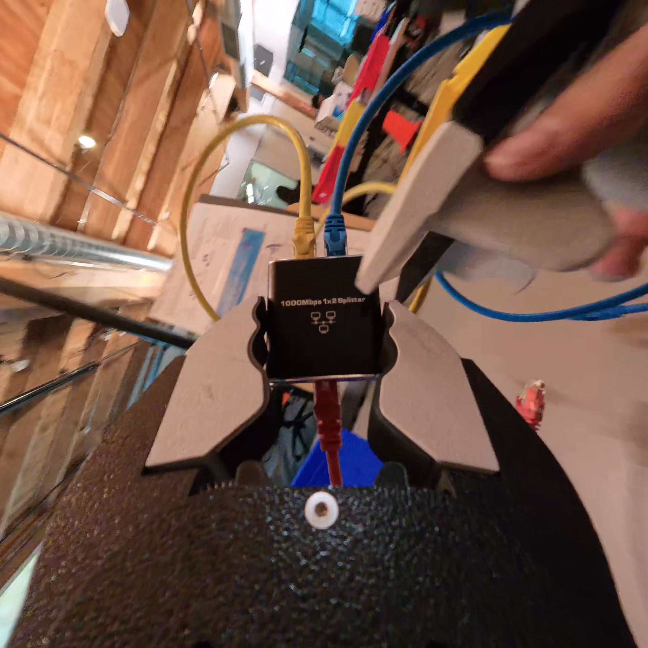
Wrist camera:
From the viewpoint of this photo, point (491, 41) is 39.3 cm away.
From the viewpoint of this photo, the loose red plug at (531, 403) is 23.6 cm away.
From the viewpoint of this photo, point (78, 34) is 239.5 cm away.
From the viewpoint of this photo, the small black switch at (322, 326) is 12.0 cm away.
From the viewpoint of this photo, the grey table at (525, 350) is 28.3 cm away.
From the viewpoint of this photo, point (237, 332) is 10.0 cm away.
